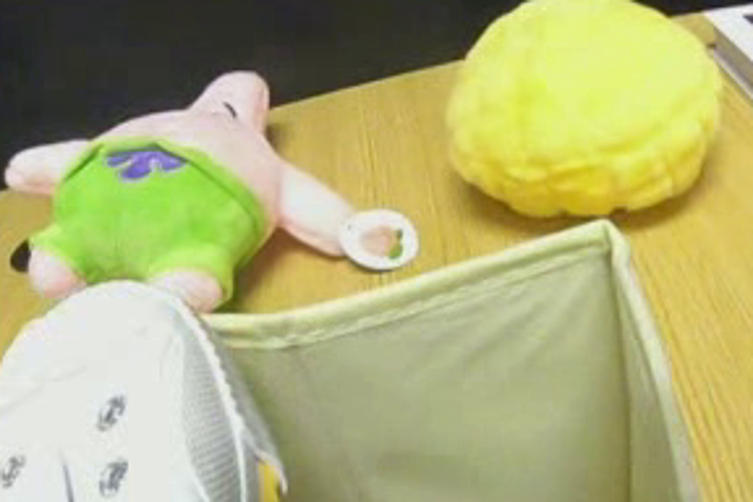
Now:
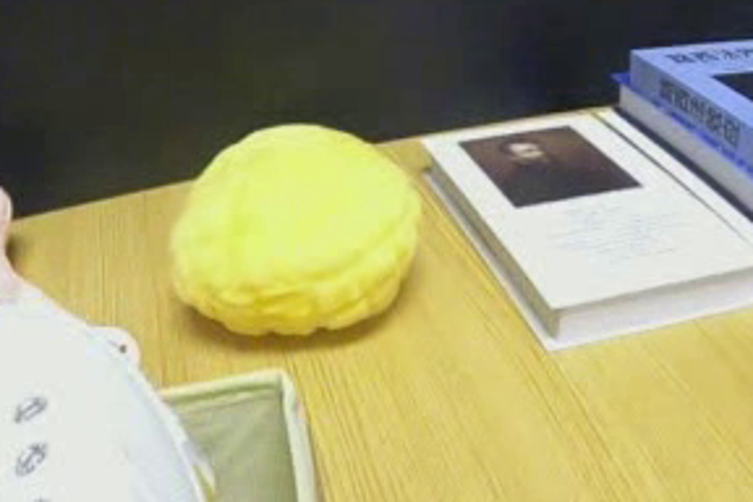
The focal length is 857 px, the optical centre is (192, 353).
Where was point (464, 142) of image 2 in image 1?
[750, 16]
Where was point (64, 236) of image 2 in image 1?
[327, 119]
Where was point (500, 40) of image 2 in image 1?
out of view
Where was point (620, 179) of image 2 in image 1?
out of view
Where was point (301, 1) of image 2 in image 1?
out of view
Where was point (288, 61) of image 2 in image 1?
out of view
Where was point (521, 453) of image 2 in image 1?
out of view
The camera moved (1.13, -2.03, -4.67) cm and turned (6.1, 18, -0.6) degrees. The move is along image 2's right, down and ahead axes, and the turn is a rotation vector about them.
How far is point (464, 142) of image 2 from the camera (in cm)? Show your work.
Match in image 1: (750, 16)
Lens distortion: too large to triangulate
Depth by eye ~ 65.5 cm
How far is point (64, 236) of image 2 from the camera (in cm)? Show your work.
Match in image 1: (327, 119)
Lens distortion: too large to triangulate
Depth by eye ~ 74.5 cm
